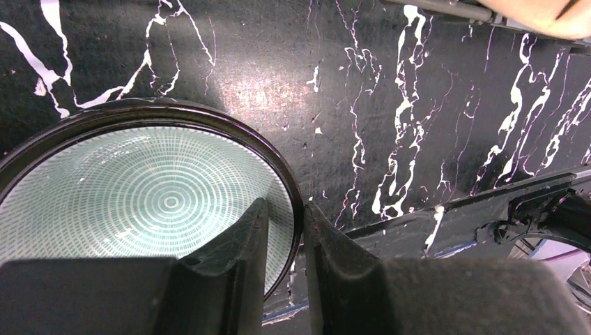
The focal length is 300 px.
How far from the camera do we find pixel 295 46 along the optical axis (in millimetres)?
174

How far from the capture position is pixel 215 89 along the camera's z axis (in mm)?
166

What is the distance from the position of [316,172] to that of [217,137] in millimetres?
114

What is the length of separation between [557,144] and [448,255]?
183 mm

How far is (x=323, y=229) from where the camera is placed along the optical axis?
103 mm

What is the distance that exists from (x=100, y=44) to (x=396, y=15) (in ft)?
0.562

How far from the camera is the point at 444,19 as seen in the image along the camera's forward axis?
20.9cm

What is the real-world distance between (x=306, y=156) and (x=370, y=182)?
69 mm

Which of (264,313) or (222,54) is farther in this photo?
(264,313)

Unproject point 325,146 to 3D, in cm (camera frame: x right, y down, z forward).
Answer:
(2.5, -1.7, 21.3)

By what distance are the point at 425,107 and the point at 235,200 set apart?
0.569 ft

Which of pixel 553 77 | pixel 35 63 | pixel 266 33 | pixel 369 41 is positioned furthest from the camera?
pixel 553 77

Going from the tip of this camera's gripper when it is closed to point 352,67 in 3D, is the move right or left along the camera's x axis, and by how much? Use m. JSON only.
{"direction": "right", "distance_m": 0.043}

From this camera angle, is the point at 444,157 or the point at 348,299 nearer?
the point at 348,299

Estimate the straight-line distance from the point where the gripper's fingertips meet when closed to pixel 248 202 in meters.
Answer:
0.019

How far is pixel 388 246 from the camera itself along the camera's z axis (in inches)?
11.83

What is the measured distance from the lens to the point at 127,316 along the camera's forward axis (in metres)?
0.032

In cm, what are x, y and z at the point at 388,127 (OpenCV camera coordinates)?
(7.5, -3.3, 23.0)

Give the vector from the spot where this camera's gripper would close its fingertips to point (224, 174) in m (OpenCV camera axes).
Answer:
(-0.028, -0.016, -0.010)

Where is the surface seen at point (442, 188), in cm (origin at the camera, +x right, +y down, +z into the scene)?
(14.9, 1.7, 29.3)

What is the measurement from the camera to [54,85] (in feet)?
0.447

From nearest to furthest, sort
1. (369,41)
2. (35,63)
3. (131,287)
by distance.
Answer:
(131,287), (35,63), (369,41)

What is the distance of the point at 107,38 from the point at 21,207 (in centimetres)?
8.1

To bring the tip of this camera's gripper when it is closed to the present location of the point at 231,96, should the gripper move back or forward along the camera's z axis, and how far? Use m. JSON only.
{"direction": "forward", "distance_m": 0.022}

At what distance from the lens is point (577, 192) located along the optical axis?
40.5 cm

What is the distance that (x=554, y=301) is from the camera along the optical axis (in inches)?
1.19
